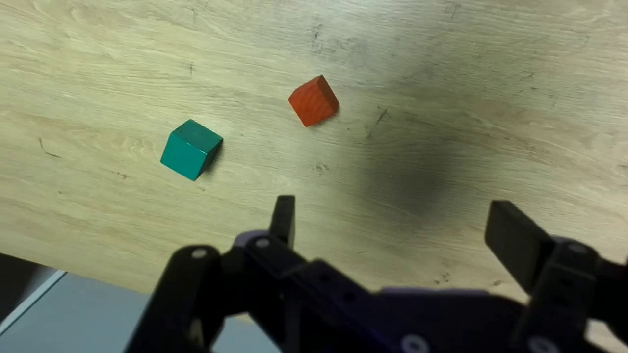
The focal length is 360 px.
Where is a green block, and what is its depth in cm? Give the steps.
Location: (190, 151)
Endpoints: (177, 172), (204, 126)
Span in the image = √((204 - 177)² + (172 - 126)²) = 53 px
Actual span ≈ 6.9 cm
Distance = focal length · actual span / span in the image = 360 · 6.9 / 53 = 46.9 cm
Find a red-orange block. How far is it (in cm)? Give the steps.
Location: (314, 102)
Endpoints: (296, 113), (332, 91)
Span in the image = √((332 - 296)² + (113 - 91)²) = 42 px
Actual span ≈ 4.9 cm
Distance = focal length · actual span / span in the image = 360 · 4.9 / 42 = 42.0 cm
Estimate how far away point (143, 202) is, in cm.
56.2
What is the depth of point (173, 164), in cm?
45.7
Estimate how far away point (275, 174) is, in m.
0.49
